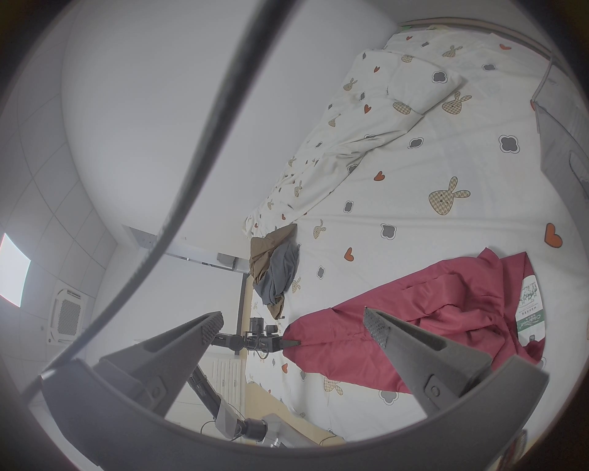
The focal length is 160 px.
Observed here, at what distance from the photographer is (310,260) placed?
2.121 feet

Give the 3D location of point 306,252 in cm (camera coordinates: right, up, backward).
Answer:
(5.4, -7.5, -69.2)

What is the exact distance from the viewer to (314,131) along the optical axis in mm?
801

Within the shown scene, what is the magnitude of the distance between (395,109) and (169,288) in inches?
140.59

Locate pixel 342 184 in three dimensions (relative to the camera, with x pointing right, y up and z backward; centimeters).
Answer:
(18.7, 19.6, -58.2)

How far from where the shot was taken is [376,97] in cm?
40.8

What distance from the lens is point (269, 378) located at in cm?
63.4

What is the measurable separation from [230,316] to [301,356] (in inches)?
109.27

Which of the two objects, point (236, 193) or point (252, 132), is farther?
point (236, 193)

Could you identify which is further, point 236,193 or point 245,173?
point 236,193

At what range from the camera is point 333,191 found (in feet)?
2.06

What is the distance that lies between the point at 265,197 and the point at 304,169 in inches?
27.45

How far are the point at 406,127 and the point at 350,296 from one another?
1.631 feet

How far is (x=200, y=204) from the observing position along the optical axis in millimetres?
1481

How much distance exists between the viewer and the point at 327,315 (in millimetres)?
426

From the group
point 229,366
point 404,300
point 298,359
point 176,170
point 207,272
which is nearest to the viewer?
point 404,300

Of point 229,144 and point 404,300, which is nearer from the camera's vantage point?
point 404,300

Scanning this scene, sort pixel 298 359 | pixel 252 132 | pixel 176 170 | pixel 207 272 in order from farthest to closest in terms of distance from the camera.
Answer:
pixel 207 272 → pixel 176 170 → pixel 252 132 → pixel 298 359

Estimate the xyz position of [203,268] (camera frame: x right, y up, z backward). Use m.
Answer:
(-1.790, -0.658, -2.848)

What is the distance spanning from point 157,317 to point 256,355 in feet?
8.36

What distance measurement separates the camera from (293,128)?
88.4 centimetres

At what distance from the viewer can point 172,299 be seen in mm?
2343

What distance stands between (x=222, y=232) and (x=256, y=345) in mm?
1655
